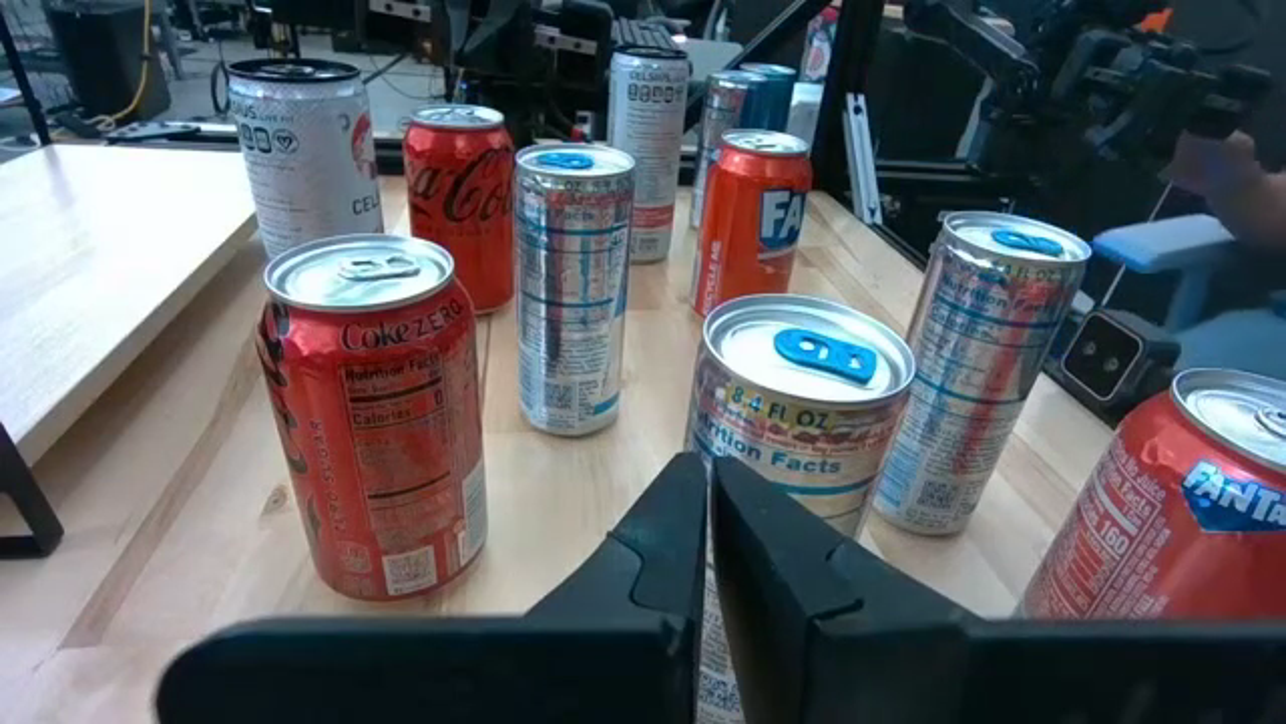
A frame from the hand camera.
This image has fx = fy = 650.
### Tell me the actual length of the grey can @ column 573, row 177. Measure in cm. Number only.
13.8

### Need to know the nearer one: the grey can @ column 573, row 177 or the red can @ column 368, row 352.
red can

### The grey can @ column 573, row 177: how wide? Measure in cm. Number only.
4.9

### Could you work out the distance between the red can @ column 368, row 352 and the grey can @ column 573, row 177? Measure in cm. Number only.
12.1

